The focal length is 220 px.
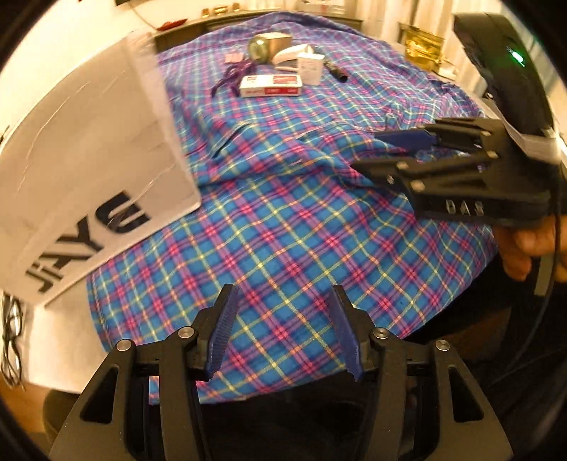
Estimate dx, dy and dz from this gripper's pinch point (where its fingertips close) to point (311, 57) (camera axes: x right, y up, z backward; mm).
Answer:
(40, 261, -80)

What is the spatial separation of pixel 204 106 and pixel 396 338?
0.28m

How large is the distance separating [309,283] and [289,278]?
0.01 m

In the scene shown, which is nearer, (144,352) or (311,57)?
(144,352)

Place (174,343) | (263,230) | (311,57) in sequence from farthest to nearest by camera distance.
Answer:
(311,57) → (263,230) → (174,343)

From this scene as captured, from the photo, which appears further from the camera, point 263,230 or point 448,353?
point 263,230

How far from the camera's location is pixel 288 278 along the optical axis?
0.453 ft

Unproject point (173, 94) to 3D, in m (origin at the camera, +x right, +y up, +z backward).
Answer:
(-0.150, 0.197, -0.233)

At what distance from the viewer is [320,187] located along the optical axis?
16.4 cm

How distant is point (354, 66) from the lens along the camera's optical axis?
0.26 m

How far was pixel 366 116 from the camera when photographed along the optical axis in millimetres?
204

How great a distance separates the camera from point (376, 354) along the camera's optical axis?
2.65 inches

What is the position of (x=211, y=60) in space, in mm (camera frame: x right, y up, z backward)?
(-121, 306, -280)

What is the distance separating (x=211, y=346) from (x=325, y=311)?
0.08m

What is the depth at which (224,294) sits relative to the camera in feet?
0.35

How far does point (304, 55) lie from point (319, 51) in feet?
0.33

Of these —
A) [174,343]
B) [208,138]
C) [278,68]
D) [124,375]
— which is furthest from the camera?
[278,68]

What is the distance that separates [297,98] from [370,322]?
0.25 meters

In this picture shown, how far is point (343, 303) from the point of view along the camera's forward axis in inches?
3.98

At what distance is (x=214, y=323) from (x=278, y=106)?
228 millimetres

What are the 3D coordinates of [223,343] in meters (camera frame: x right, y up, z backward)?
(-0.026, -0.049, -0.087)

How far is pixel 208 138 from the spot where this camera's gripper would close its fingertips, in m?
0.14

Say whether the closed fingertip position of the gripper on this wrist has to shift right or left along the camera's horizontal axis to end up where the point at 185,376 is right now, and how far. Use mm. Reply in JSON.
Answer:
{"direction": "left", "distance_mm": 30}

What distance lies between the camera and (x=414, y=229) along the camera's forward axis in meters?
0.15

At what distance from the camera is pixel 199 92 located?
9.18 inches

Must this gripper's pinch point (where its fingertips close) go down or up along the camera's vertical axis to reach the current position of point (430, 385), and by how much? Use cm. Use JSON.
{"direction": "down", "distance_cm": 1.8}

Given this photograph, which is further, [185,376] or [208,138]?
[208,138]
